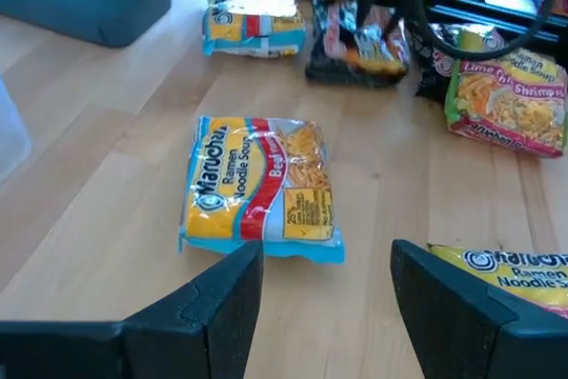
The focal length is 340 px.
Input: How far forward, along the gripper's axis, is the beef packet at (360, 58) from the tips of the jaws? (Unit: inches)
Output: 11.7 inches.
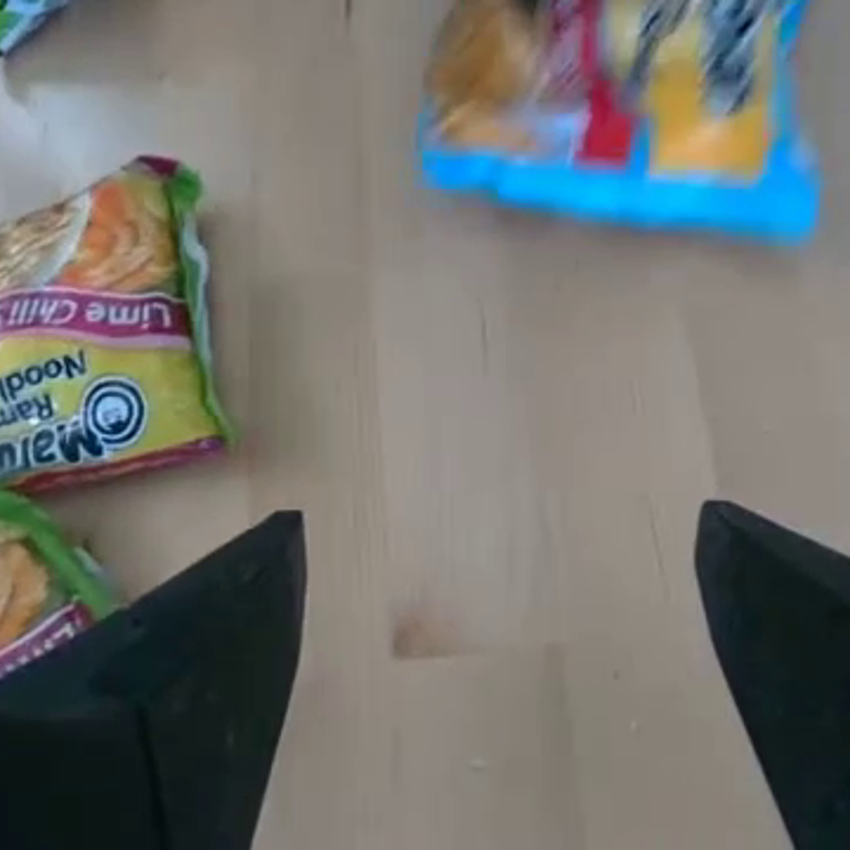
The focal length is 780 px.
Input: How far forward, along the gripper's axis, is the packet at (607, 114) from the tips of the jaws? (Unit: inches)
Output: 5.5 inches.
